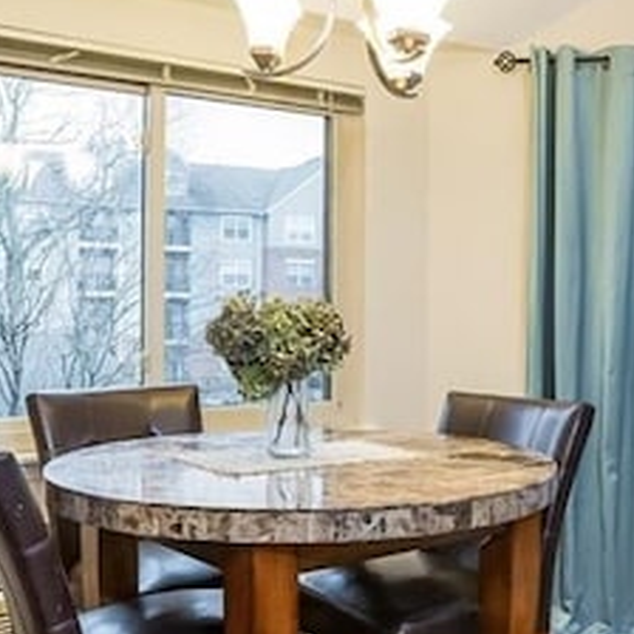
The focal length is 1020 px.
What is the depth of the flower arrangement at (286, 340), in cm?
205.5
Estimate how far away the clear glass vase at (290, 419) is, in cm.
218.6
